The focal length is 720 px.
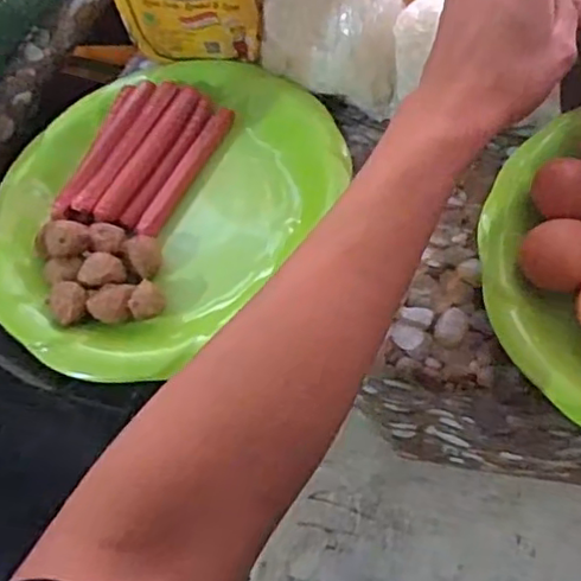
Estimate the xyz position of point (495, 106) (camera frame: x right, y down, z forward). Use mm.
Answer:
(102, -92, 342)

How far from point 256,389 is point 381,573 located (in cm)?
35.2

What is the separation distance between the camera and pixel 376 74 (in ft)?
1.625

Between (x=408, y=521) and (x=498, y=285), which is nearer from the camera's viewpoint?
(x=498, y=285)

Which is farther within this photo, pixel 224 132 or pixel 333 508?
pixel 333 508

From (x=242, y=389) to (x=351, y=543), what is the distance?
1.155 ft

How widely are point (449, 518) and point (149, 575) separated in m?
0.363

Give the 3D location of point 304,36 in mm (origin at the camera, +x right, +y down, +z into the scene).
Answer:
(9, -180, 496)

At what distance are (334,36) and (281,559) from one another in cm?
41.1

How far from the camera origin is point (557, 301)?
0.420 meters

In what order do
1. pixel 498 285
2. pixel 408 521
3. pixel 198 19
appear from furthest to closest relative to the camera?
pixel 408 521, pixel 198 19, pixel 498 285

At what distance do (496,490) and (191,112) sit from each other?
1.250 ft

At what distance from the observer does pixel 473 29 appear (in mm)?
347

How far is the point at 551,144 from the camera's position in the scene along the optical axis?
44.8cm

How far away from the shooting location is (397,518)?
605 mm

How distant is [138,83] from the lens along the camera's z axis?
540 mm

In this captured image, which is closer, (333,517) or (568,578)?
(568,578)

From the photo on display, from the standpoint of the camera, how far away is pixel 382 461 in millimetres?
621

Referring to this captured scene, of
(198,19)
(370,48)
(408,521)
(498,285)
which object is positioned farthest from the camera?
(408,521)

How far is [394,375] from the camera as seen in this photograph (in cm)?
44.1

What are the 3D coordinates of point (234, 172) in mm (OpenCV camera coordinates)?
(-39, -85, 520)

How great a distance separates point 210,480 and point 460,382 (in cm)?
18.6

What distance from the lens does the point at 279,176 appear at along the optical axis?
50.9 centimetres
